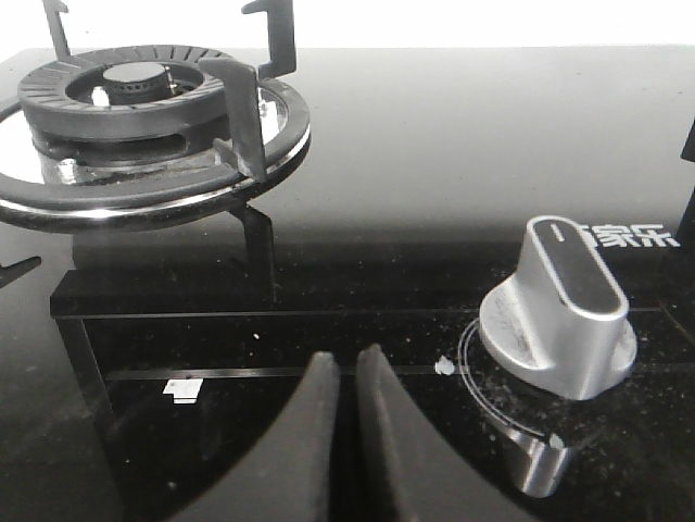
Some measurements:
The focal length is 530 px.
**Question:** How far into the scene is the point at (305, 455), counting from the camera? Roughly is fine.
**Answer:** roughly 7 centimeters

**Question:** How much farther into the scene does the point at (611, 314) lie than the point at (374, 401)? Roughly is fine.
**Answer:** roughly 4 centimeters

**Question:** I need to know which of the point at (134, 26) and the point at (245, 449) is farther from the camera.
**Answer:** the point at (134, 26)

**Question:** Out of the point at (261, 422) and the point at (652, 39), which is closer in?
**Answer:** the point at (261, 422)

